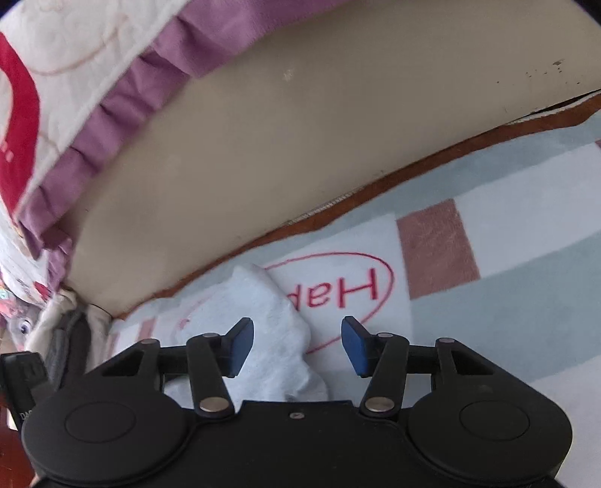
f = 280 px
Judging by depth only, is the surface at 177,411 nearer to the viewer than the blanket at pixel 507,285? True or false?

true

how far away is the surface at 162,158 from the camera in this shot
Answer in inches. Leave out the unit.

8.7

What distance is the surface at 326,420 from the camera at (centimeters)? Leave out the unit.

5.3

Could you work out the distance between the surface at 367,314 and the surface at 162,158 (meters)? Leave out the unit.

0.207

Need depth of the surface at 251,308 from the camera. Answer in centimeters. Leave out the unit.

20.6

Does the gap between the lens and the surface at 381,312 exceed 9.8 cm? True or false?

true

